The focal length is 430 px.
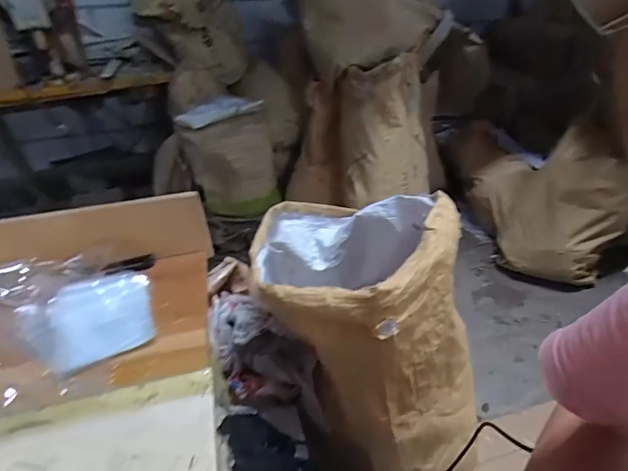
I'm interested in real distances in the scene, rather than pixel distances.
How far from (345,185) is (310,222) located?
0.79m

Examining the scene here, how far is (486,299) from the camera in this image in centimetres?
152.4

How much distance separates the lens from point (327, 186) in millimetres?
2010

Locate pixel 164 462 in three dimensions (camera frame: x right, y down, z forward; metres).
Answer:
(-0.119, 0.181, 0.346)

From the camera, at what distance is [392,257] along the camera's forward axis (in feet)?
2.59

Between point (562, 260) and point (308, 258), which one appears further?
point (562, 260)

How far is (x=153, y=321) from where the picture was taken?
46.1cm

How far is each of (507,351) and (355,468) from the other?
882 millimetres

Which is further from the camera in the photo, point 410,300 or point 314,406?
point 314,406

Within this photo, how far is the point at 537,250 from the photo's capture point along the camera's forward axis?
4.839 feet

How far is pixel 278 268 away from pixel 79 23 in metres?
1.78

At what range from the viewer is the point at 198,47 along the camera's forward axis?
1927 mm

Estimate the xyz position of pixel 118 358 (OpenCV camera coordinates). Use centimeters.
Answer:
(-19.2, 12.1, 43.0)

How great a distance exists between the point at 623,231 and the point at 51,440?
166.3 cm

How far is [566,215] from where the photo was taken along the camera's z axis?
4.470 ft

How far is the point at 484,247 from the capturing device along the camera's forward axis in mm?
1874

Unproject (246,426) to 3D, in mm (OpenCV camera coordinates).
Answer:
(-91, 260, 584)

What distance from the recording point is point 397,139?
1.42 metres

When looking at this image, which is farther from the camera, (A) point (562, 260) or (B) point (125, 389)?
(A) point (562, 260)

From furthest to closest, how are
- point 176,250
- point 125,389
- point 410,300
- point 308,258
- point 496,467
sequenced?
point 496,467
point 308,258
point 176,250
point 410,300
point 125,389

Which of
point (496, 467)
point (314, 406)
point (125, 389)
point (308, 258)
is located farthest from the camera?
point (496, 467)

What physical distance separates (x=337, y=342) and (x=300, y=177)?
1587 millimetres

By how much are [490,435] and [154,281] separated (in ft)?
3.11
